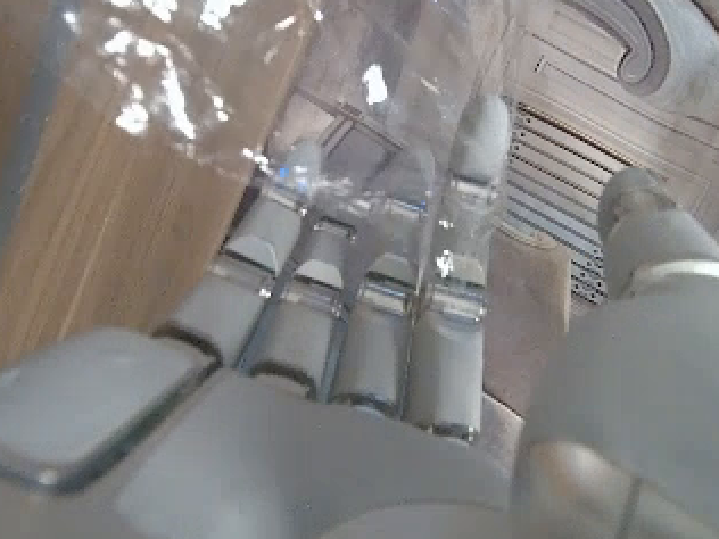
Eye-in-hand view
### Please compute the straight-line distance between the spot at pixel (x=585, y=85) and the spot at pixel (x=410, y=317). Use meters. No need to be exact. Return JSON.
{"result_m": 0.44}

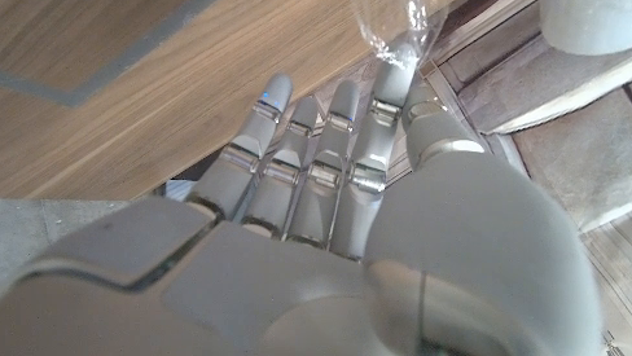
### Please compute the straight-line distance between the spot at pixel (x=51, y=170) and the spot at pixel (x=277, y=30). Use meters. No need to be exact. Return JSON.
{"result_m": 0.37}

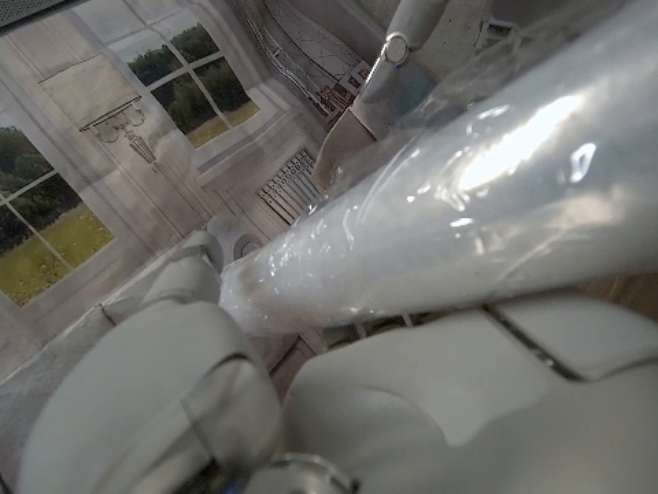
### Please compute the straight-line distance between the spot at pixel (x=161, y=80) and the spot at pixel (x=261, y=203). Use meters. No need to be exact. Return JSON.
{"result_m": 0.27}

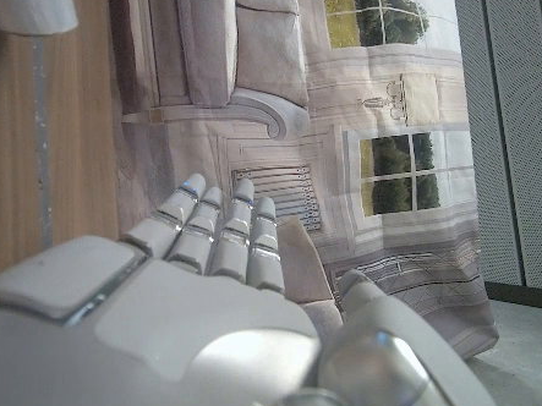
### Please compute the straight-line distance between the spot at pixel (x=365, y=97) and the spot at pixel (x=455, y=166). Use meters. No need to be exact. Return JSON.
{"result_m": 0.30}

